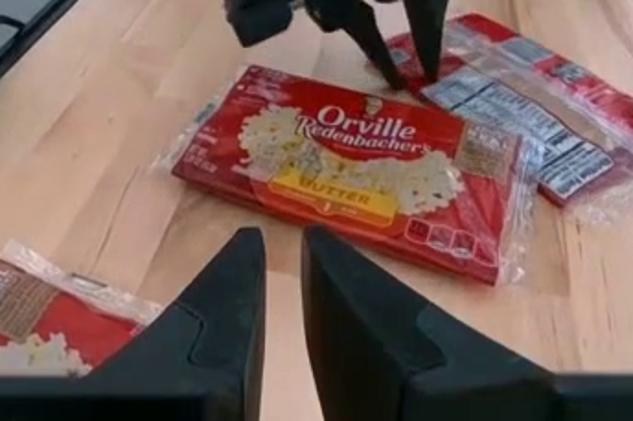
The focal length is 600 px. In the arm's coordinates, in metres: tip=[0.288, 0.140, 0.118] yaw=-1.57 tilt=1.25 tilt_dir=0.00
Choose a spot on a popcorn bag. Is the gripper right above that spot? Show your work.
Popcorn bag: pixel (34, 320)
Where the gripper would land: below the image
Error right in the image ≈ -0.092 m
Error up in the image ≈ 0.072 m
Image right, in the arm's axes = (cos(yaw), sin(yaw)) = (cos(-1.57), sin(-1.57)) = (0.001, -1.000)
Image up, in the arm's axes = (-sin(yaw), cos(yaw)) = (1.000, 0.001)
Move = error right · image right + error up · image up = -0.092 · (0.001, -1.000) + 0.072 · (1.000, 0.001) = (0.072, 0.092) m
Goal = tip + move = (0.288, 0.140) + (0.072, 0.092) = (0.360, 0.232) m
Length of the move = √(0.072² + 0.092²) = 0.117 m
Lined up (within 0.02 m)? 0.117 ≥ 0.02, so no
